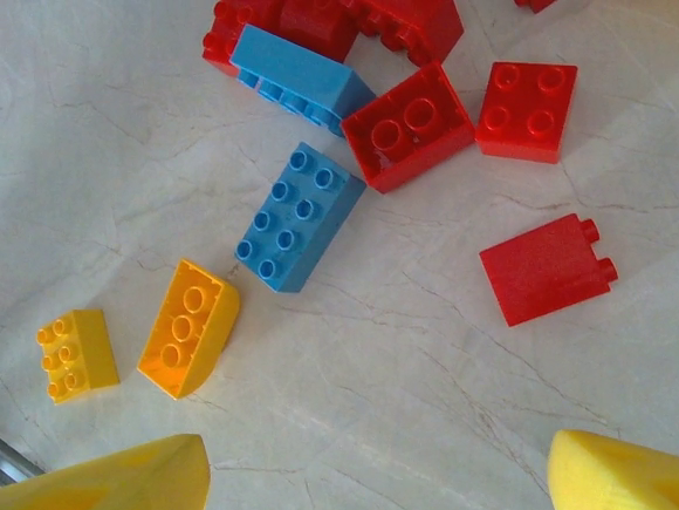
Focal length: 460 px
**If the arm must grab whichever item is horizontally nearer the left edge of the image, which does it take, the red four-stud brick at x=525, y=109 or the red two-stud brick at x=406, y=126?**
the red two-stud brick

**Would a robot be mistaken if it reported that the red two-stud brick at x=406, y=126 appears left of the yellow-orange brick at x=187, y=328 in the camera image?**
yes

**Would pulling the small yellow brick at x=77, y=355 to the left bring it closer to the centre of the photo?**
no

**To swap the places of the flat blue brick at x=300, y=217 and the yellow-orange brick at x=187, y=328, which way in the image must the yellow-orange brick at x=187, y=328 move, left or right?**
right

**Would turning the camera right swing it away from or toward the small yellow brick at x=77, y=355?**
away from

